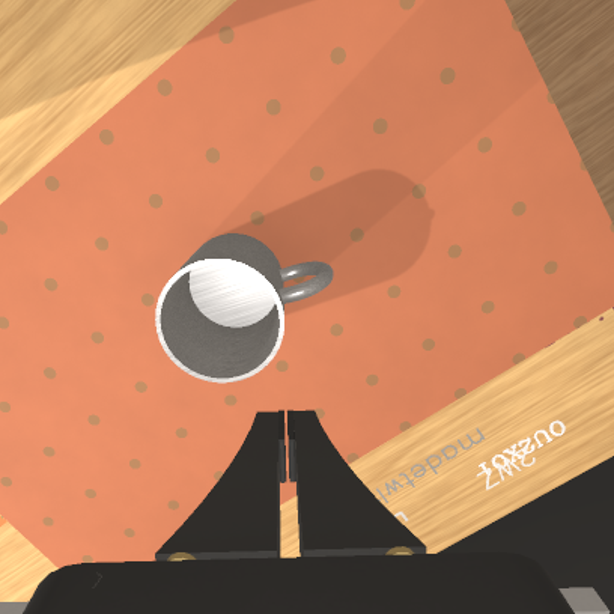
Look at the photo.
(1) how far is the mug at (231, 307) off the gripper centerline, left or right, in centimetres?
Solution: Estimate: 4.0 cm left.
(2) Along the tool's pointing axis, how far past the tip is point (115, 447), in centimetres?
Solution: Something like 27.9 cm.
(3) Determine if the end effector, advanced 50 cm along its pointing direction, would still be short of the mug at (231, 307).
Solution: No
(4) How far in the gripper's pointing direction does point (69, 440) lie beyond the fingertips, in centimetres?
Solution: Looks like 28.0 cm.
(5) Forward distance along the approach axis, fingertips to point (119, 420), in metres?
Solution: It's 0.280 m.
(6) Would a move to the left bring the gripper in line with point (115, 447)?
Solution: Yes
